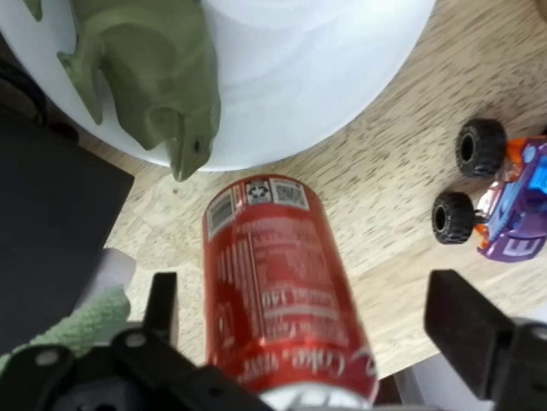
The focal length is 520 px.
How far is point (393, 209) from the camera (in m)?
0.29
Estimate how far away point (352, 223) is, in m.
0.29
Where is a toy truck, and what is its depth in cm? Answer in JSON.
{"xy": [533, 190], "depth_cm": 22.7}
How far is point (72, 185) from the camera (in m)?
0.21
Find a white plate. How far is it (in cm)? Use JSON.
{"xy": [315, 112], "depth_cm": 23.0}
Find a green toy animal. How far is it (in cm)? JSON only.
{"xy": [160, 70], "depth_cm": 18.8}
